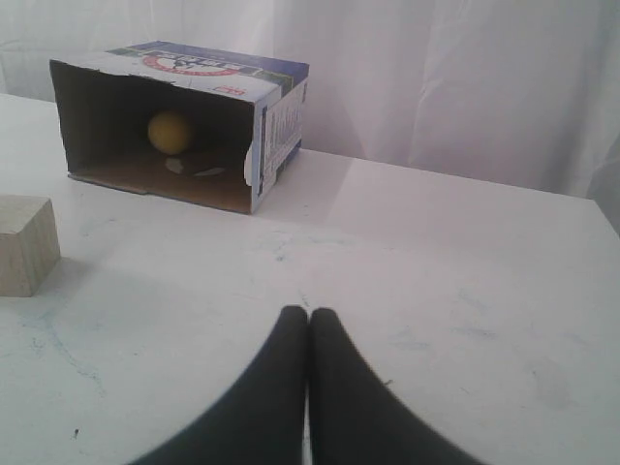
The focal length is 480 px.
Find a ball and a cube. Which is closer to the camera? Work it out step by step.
Ball: pixel (170, 132), depth ≈ 67.9 cm
Cube: pixel (24, 245), depth ≈ 37.8 cm
Compare the depths: 37.8 < 67.9
Closer: cube
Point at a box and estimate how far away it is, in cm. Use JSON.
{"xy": [276, 120], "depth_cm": 57.3}
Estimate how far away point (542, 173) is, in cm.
77.2
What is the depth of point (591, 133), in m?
0.729
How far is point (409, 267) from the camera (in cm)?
49.1
